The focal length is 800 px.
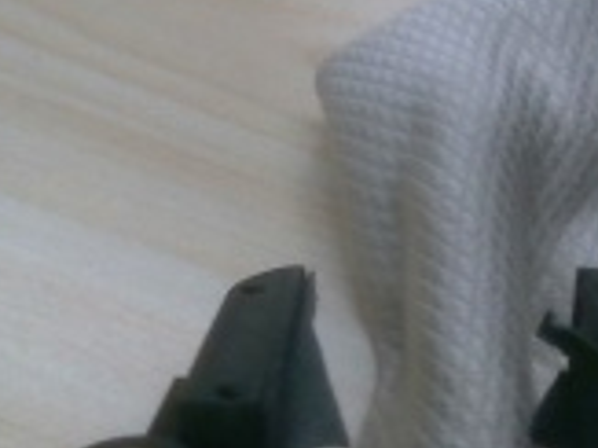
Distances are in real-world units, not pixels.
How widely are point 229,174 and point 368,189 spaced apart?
0.029m

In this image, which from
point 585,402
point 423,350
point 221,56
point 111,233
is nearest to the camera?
point 585,402

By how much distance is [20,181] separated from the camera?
5.98 inches

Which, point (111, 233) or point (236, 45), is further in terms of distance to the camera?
point (236, 45)

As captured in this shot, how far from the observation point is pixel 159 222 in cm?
14.8

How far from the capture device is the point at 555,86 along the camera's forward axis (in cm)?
13.5

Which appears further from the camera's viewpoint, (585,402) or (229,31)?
(229,31)

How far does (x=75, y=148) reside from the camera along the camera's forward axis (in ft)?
0.511

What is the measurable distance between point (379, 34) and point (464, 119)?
0.023 meters

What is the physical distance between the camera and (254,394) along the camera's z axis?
0.072m

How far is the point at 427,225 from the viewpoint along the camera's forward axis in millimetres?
128

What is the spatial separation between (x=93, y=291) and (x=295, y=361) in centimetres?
6.8

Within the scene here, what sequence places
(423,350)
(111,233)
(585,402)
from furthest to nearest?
(111,233) → (423,350) → (585,402)

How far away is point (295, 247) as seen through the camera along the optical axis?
14.6cm

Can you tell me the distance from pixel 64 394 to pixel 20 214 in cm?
3.6

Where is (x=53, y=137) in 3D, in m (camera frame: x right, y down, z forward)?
(-0.046, -0.016, 0.157)

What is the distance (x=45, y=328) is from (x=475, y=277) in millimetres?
72

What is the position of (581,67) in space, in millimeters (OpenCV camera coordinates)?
(49, -27, 137)

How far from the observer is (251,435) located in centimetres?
7.0

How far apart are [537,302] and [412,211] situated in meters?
0.027

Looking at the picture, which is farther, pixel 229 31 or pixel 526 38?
pixel 229 31

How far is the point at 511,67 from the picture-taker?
13.6 centimetres

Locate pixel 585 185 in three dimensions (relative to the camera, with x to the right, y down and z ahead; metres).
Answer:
(0.048, -0.006, 0.130)
